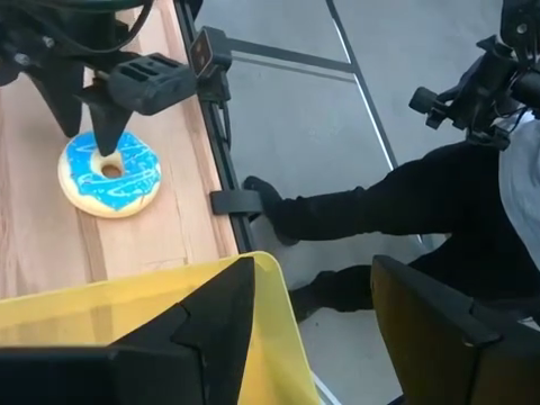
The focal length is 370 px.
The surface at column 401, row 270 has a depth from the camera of 9.1 cm.
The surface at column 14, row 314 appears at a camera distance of 24.3 cm.
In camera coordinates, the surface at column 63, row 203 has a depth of 31.8 cm.
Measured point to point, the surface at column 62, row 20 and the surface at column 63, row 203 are 14.9 cm apart.
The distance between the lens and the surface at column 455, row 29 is 333.7 cm.
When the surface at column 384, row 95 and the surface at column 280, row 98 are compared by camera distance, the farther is the surface at column 384, row 95.
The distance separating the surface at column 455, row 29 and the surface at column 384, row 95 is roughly 172.9 cm.
